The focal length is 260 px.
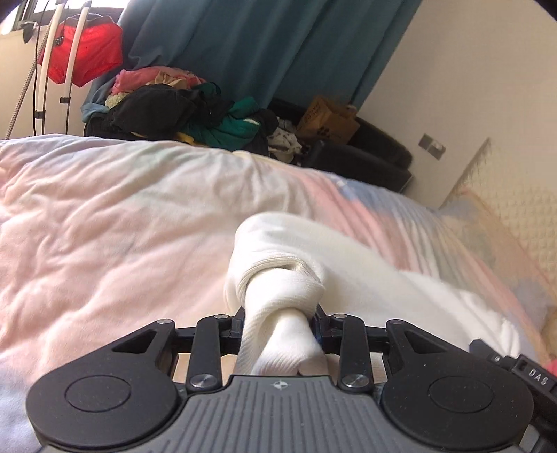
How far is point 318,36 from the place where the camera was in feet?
3.663

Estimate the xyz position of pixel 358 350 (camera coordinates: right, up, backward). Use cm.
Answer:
(2.5, -3.5, -7.7)

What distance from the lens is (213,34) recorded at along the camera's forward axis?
0.935 meters

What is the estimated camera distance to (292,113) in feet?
4.674

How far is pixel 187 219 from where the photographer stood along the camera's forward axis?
287mm

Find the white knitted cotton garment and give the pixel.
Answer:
(348, 279)

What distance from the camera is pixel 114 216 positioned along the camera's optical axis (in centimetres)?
23.9

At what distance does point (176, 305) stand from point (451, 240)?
75.6cm

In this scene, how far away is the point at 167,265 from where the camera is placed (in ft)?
0.763

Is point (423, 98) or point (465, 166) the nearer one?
point (465, 166)

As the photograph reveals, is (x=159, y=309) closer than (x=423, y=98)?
Yes

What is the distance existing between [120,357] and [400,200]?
753 millimetres

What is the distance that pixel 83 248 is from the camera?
7.75 inches

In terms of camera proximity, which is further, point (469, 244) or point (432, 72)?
point (432, 72)

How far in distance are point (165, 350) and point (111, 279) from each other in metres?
0.162

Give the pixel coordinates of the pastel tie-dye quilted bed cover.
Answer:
[122, 216]

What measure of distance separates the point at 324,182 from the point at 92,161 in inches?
16.74

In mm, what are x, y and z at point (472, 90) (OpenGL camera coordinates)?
(1009, 803, -913)

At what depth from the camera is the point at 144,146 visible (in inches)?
13.74
